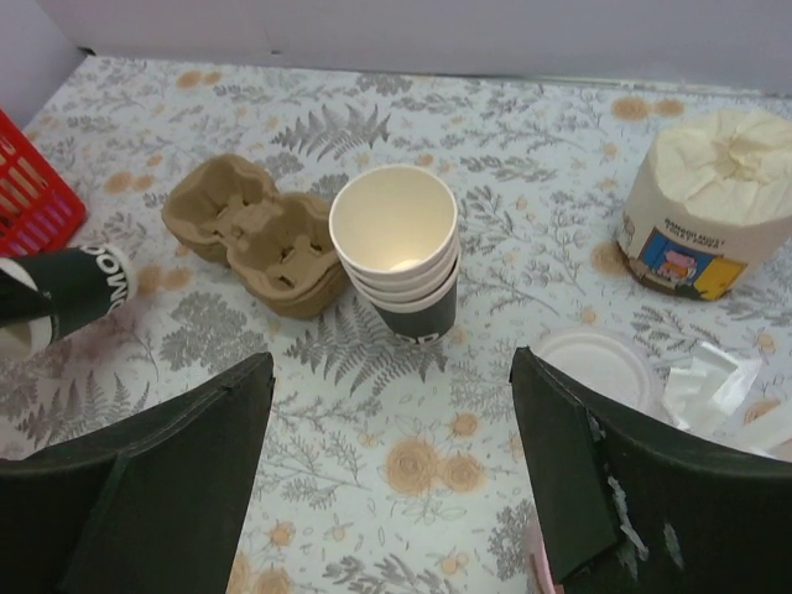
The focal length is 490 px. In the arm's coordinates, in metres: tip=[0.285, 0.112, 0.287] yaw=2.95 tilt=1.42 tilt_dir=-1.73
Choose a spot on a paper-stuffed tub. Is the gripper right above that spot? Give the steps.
Paper-stuffed tub: pixel (708, 210)
Spot straight below the gripper: (459, 504)
Offset right in the picture ≈ 0.191 m
Offset up in the picture ≈ 0.166 m
Picture right, in the arm's axes = (cos(yaw), sin(yaw)) = (cos(2.95), sin(2.95)) = (-0.982, 0.190)
Picture up, in the arm's axes = (-sin(yaw), cos(yaw)) = (-0.190, -0.982)
Move = offset right × picture right + offset up × picture up = 0.191 × (-0.982, 0.190) + 0.166 × (-0.190, -0.982) = (-0.219, -0.127) m
New position = tip + move = (0.285, 0.112) + (-0.219, -0.127) = (0.066, -0.015) m
Distance to move = √((-0.219)² + (-0.127)²) = 0.253 m
Lined up (within 0.02 m)? 0.253 ≥ 0.02, so no
